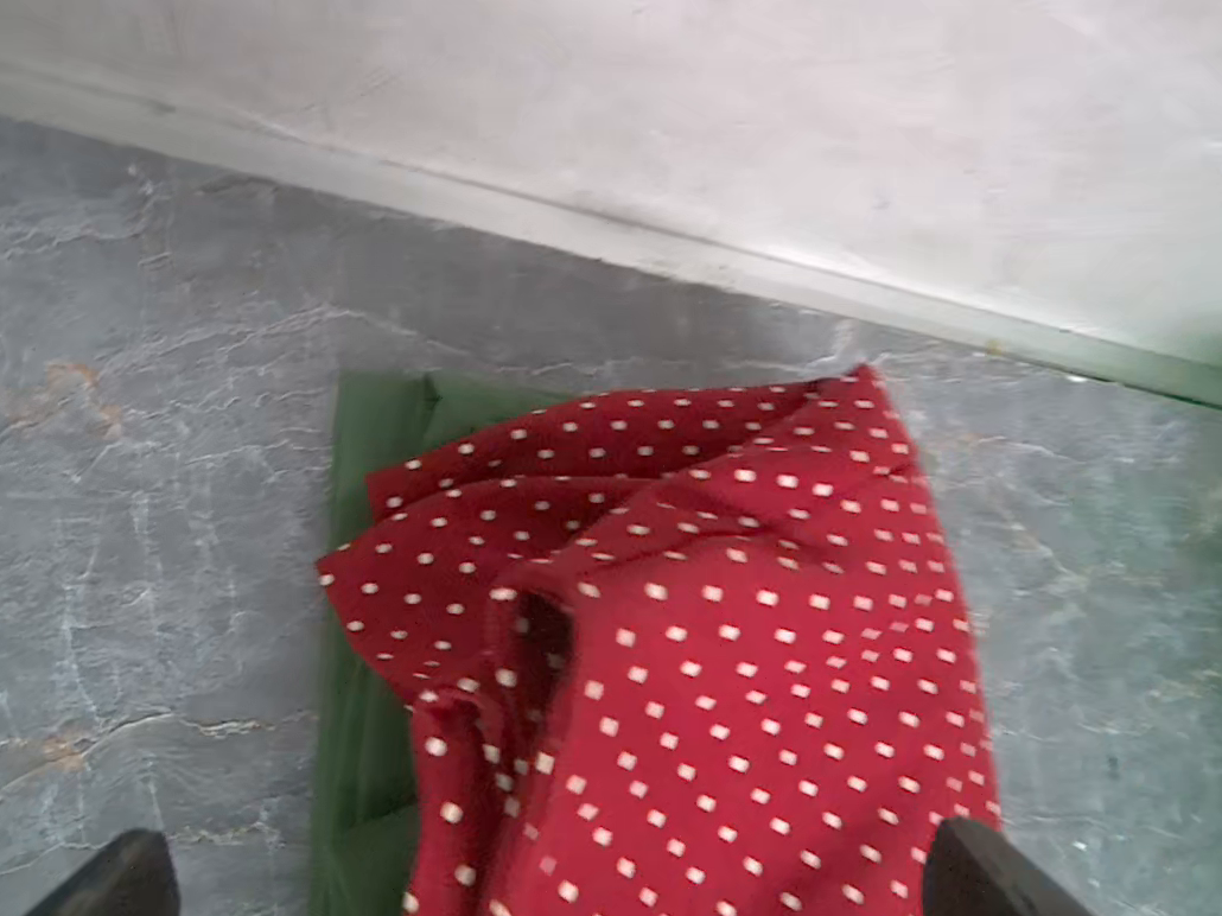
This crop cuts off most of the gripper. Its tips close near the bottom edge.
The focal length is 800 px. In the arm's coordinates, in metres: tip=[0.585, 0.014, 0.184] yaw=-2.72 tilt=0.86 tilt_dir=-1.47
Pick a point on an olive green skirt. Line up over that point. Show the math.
Olive green skirt: pixel (366, 799)
Where the gripper would land: (426, 815)
Gap right in the image: about -0.001 m
Gap up in the image: about -0.003 m
Image right, in the arm's axes = (cos(yaw), sin(yaw)) = (cos(-2.72), sin(-2.72)) = (-0.912, -0.409)
Image up, in the arm's axes = (-sin(yaw), cos(yaw)) = (0.409, -0.912)
Move = gap right * image right + gap up * image up = -0.001 * (-0.912, -0.409) + (-0.003) * (0.409, -0.912) = (0.000, 0.003) m
New position = tip + move = (0.585, 0.014) + (0.000, 0.003) = (0.585, 0.017) m
Distance to move = sqrt(0.000^2 + 0.003^2) = 0.003 m
Already lined up (within 0.02 m)? 0.003 < 0.02, so yes
